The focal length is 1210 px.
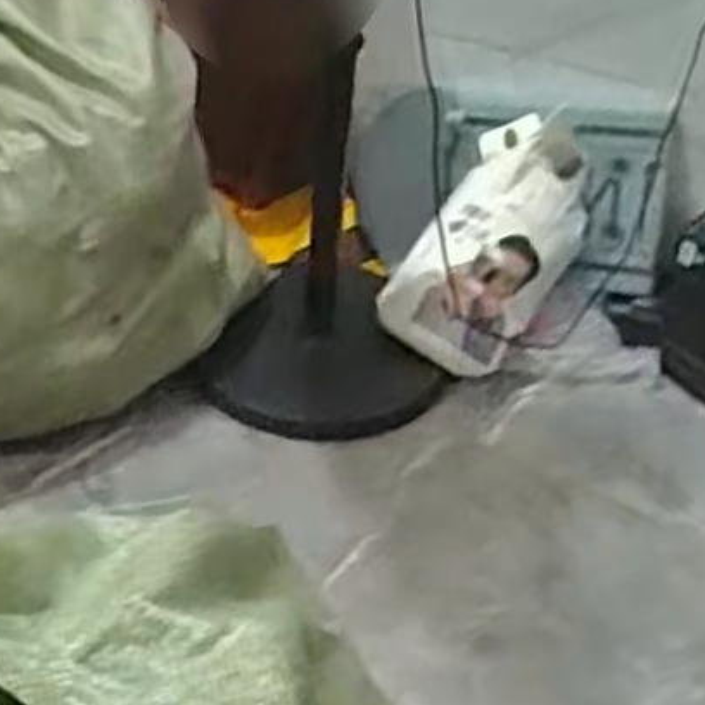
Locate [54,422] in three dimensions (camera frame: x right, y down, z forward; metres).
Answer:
(-0.415, 0.097, 1.652)

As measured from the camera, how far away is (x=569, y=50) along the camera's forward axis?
1915mm

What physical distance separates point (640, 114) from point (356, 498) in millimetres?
758

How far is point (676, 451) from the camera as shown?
6.150ft

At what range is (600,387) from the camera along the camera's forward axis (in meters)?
1.90

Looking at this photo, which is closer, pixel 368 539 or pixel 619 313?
pixel 368 539

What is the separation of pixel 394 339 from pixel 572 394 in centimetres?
29.0

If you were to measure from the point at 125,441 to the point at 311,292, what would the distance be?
391 millimetres

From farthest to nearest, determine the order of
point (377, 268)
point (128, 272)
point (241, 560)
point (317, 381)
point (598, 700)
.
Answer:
point (377, 268), point (317, 381), point (128, 272), point (598, 700), point (241, 560)

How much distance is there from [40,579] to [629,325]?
1381 millimetres

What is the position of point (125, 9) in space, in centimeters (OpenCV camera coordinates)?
(-31.2, -47.0, 163.7)

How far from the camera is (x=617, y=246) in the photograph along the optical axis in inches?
76.00

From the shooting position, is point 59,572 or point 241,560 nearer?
point 59,572

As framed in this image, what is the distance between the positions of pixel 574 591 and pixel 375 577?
26.1 centimetres

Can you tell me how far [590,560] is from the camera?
1.64 m

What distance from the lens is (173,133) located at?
63.35 inches

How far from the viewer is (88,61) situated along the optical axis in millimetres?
1639

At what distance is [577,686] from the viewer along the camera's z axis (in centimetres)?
148.7

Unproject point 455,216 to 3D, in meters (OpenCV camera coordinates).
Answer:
(0.157, -0.210, 1.879)

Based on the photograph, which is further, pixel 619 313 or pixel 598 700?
pixel 619 313

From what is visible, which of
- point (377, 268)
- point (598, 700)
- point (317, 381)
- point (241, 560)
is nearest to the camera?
point (241, 560)

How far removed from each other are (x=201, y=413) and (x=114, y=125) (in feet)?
1.48

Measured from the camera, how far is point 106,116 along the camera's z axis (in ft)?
5.15
